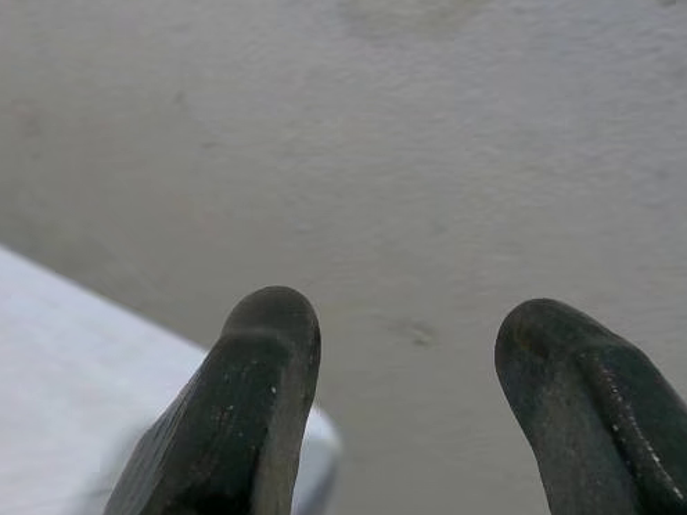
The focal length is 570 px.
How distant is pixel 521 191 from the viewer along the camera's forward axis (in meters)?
0.260

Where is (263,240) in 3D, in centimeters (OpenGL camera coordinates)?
(-4.8, 1.0, -34.7)

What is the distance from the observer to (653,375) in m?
0.068

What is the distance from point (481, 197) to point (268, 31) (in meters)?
0.140

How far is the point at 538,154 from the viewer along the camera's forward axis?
0.250 metres

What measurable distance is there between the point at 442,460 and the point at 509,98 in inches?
8.36

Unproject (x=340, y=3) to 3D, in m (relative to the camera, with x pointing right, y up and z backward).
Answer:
(-0.001, 0.121, -0.273)

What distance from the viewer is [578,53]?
0.751 feet

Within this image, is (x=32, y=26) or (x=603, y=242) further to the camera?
(x=32, y=26)

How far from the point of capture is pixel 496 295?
284 millimetres

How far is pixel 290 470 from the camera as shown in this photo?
7.4 cm

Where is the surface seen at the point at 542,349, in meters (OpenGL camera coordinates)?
(0.031, -0.014, -0.086)

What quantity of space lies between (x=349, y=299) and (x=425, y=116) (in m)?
0.115

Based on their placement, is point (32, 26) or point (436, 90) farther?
point (32, 26)

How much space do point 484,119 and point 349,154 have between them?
74 mm

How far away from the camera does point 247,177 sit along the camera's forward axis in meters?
0.336

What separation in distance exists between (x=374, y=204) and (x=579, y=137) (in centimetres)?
10.8

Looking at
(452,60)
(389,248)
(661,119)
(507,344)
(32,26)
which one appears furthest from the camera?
(32,26)

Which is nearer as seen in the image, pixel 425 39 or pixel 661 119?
pixel 661 119

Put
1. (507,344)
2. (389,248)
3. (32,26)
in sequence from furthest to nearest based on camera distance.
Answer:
(32,26) > (389,248) > (507,344)

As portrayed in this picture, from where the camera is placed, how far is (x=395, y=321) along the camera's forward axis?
0.320 metres

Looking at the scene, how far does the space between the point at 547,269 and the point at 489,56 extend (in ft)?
0.334

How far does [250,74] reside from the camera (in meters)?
0.310
